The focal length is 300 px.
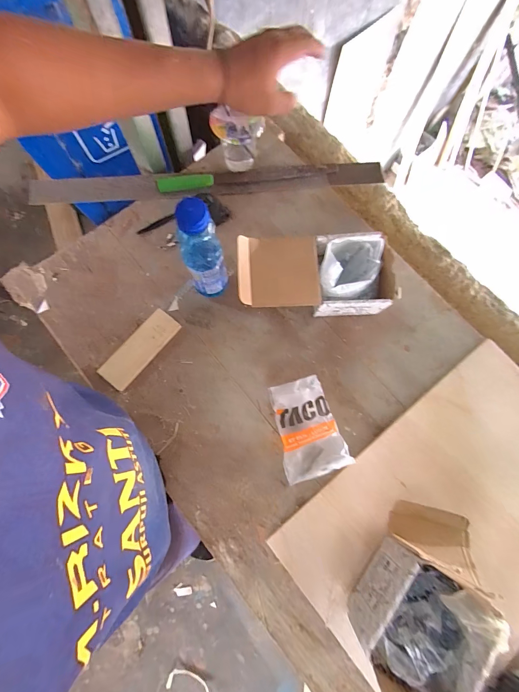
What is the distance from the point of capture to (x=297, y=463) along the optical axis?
49.0 centimetres

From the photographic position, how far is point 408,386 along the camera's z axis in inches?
21.16

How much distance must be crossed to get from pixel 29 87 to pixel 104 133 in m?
0.744

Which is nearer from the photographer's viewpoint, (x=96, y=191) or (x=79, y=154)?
(x=96, y=191)

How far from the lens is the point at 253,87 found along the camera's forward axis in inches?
13.52

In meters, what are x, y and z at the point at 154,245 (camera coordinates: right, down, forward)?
(-0.202, -0.194, 0.582)

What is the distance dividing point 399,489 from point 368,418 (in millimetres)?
120

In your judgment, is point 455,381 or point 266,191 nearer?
point 455,381

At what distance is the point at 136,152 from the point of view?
605 millimetres

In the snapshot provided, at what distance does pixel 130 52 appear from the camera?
0.958 ft

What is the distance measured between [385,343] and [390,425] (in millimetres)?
148

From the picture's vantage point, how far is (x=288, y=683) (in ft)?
3.510

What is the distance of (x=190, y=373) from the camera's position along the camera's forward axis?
1.740ft

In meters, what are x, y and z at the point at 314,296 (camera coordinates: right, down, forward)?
(0.089, -0.080, 0.490)

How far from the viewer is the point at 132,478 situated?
0.334 m

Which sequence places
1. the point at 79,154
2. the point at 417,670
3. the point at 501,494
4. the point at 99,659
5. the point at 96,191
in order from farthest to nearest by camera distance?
the point at 99,659 > the point at 79,154 > the point at 96,191 > the point at 501,494 > the point at 417,670

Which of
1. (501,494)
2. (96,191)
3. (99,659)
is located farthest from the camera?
(99,659)

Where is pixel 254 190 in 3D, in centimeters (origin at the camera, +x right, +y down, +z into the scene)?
(-1.0, -31.9, 61.7)

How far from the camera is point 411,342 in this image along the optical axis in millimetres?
556

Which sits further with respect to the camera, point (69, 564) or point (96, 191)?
point (96, 191)

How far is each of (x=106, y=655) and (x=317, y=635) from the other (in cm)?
112.2

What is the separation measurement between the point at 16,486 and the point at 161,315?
0.383 m

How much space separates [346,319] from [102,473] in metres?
0.451
